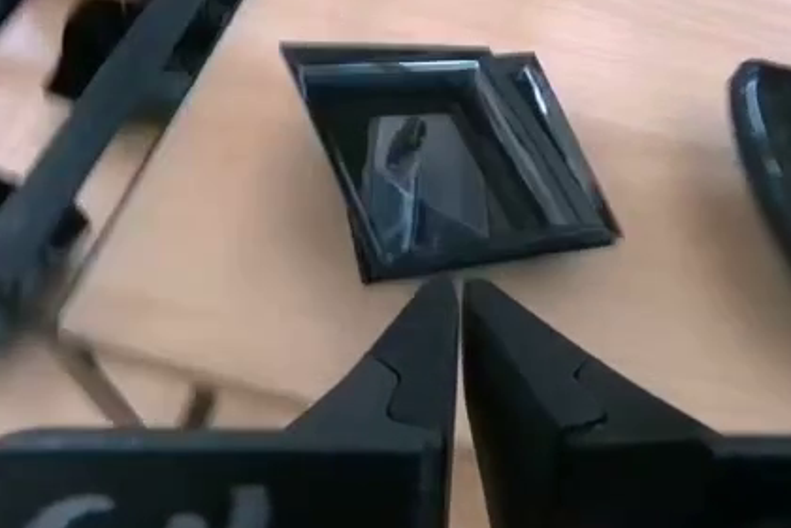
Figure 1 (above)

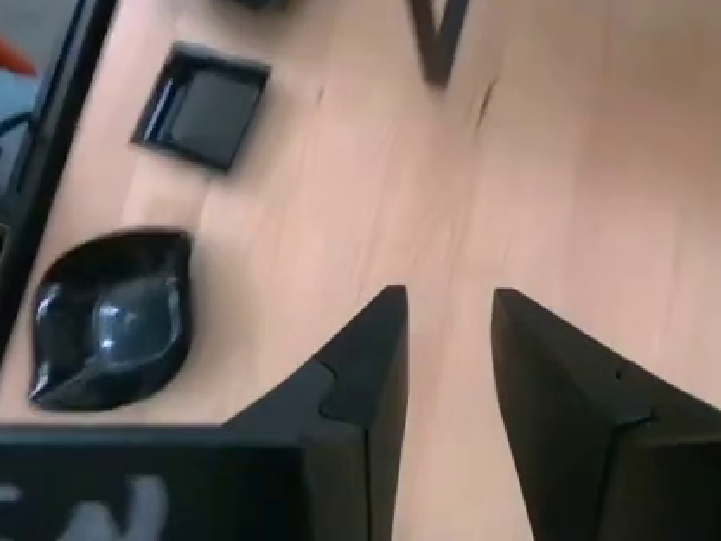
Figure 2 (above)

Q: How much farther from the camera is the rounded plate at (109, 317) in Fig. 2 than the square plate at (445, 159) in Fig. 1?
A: 12.7 centimetres
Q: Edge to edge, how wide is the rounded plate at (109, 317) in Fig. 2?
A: 7.5 centimetres
